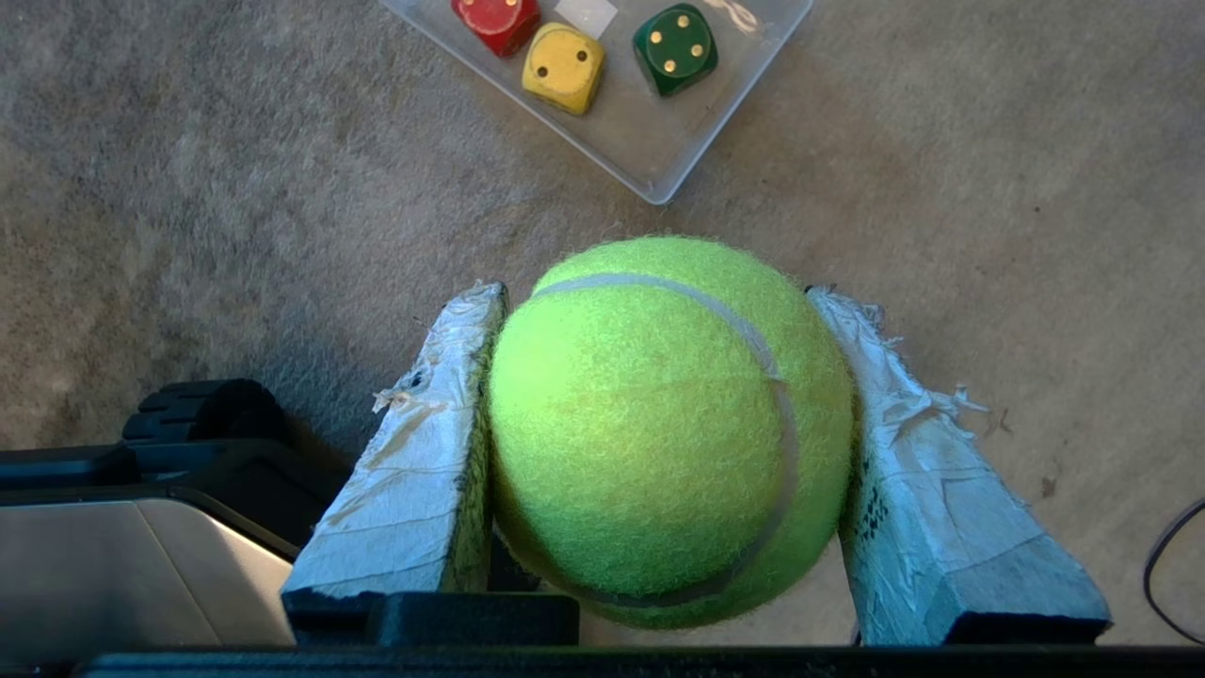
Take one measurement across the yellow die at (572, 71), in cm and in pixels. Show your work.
Physical size ~ 5.4 cm
Endpoints: (530, 50), (598, 84)
Apparent size = sqrt((598 - 530)**2 + (84 - 50)**2) = 76 px
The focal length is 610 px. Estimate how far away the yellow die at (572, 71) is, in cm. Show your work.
Distance from the camera = focal length * physical size / apparent size = 610 * 5.4 / 76 = 43.3 cm
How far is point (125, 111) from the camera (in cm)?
49.3
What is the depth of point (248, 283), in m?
0.523
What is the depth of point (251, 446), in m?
0.356
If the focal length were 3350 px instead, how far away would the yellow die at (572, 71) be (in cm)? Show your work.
Distance from the camera = focal length * physical size / apparent size = 3350 * 5.4 / 76 = 238.0 cm
